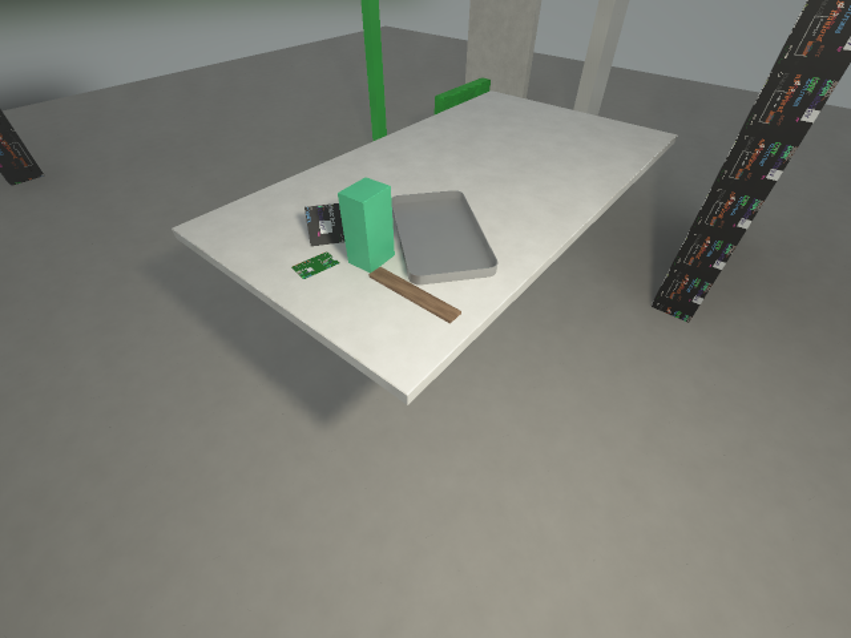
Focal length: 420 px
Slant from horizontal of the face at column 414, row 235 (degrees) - 0°
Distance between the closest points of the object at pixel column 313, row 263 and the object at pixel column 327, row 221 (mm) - 29 millimeters
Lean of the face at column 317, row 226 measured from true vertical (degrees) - 50°
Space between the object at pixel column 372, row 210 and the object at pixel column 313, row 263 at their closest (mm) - 18 millimeters
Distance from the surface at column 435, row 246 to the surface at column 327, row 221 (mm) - 248 millimeters
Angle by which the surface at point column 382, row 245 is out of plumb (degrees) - 0°
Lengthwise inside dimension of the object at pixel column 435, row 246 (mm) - 321 millimeters
